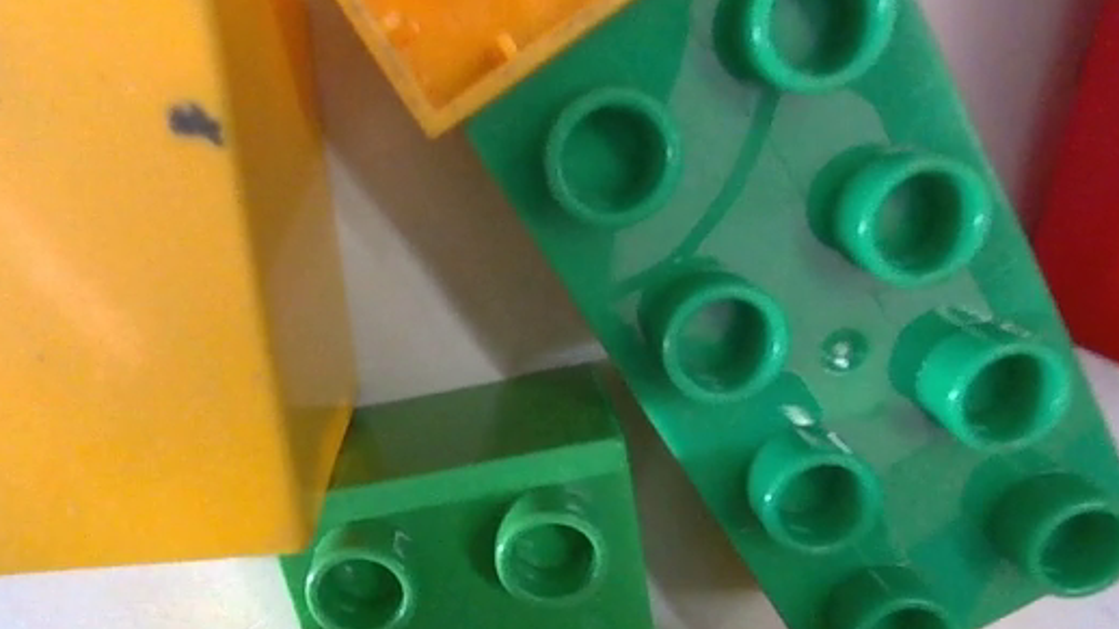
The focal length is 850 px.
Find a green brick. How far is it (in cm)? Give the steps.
Position in the image: (752, 182)
Edge pixels: (658, 426), (1006, 201)
Span in the image = sqrt((1006 - 658)^2 + (426 - 201)^2) = 414 px
True span ≈ 3.1 cm
Depth = focal length * true span / span in the image = 850 * 3.1 / 414 = 6.4 cm
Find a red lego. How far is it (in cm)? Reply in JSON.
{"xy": [1102, 241], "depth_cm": 7.0}
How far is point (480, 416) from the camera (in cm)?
8.0
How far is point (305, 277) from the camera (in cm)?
6.7
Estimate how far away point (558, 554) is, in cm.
7.2
